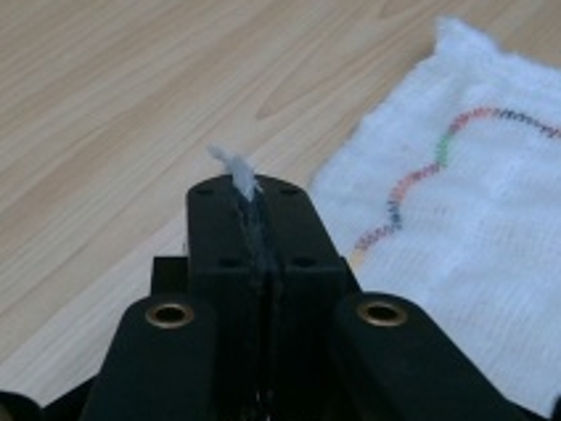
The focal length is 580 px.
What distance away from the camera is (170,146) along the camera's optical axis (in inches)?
8.36

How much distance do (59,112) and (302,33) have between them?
0.106m

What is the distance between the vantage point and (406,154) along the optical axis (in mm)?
212

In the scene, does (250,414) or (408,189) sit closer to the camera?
(250,414)

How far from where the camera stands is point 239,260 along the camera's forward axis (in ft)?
0.280

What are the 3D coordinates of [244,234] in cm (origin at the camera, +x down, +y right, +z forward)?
(0.4, -0.6, 9.3)

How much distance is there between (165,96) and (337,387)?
17.1cm

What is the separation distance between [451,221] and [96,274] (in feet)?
0.386

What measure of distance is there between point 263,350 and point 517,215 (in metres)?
0.138

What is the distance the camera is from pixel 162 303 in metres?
0.078

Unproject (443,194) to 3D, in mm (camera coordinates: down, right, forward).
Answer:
(-5, 54, 203)

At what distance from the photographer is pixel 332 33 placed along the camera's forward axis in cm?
24.8

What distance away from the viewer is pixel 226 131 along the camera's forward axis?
217 millimetres

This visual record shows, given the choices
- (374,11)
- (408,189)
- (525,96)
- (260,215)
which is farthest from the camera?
(374,11)

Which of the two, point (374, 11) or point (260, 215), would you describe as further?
point (374, 11)

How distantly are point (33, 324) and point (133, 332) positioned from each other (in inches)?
4.62

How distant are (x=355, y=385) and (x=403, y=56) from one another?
0.633ft

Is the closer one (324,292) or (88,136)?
(324,292)

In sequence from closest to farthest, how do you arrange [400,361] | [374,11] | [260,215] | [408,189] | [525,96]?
[400,361]
[260,215]
[408,189]
[525,96]
[374,11]

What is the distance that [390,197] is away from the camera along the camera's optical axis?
0.202m

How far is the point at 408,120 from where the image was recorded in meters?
0.222

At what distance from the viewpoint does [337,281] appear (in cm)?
8.3

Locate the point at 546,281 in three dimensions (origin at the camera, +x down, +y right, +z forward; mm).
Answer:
(22, 80, 186)
